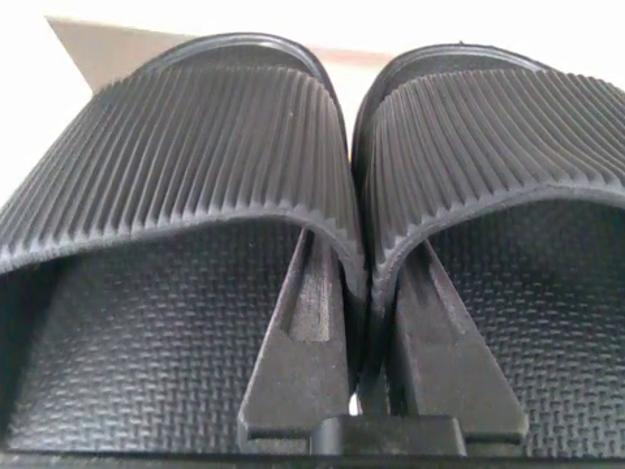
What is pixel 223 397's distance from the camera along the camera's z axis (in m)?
0.100

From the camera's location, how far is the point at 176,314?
0.112m

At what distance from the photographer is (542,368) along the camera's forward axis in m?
0.100

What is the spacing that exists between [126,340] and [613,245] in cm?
13.2

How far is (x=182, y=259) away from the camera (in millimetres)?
118

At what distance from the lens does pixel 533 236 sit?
11.4 cm

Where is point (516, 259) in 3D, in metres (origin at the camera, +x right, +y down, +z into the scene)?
(0.056, 0.007, 0.114)

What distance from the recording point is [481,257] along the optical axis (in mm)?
113

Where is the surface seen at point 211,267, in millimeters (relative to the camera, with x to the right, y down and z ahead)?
(-27, 9, 117)

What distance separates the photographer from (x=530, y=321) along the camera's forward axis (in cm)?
10.7

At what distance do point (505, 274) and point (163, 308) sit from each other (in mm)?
92

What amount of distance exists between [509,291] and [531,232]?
0.018 metres

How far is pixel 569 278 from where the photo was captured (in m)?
0.112

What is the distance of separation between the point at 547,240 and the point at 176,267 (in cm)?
10.2
